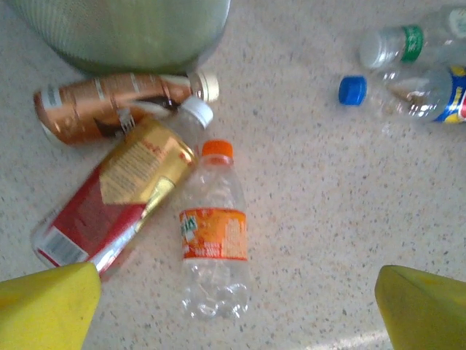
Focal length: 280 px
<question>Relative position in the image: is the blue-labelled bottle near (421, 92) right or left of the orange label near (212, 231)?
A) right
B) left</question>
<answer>A</answer>
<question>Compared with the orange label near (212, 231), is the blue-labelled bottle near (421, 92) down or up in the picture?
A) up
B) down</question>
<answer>A</answer>
